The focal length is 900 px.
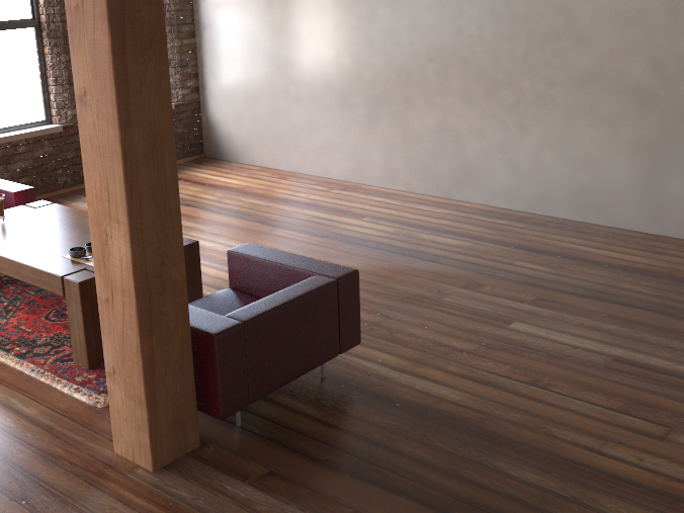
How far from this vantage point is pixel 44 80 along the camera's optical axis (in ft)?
28.8

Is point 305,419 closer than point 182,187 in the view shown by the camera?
Yes

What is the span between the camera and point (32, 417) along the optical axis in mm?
4685

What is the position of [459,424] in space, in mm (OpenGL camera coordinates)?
(582, -828, -4509)

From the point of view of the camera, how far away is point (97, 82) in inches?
143

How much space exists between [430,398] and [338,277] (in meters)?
0.79

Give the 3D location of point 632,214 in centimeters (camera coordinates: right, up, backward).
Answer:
(235, 35, -730)

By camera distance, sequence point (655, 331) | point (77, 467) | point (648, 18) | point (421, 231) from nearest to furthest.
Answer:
point (77, 467)
point (655, 331)
point (648, 18)
point (421, 231)

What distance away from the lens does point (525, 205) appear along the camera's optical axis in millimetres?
7910

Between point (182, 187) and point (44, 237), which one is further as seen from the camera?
point (182, 187)

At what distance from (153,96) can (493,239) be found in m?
4.07

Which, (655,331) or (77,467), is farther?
(655,331)

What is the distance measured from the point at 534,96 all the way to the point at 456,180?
1138 mm

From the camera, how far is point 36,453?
14.3 feet

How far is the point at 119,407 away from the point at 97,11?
5.94 feet

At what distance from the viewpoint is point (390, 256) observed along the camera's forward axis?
6.91 metres

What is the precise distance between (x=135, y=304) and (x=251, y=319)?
0.63m

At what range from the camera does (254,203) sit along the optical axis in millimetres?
8437

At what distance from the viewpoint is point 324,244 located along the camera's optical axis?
7.23m

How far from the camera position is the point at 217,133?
33.5 feet

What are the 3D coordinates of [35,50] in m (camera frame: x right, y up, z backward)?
(-3.02, 2.03, -8.67)

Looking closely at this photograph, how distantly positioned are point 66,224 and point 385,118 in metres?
3.61

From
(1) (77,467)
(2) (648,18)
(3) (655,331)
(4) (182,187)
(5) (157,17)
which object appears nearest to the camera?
(5) (157,17)
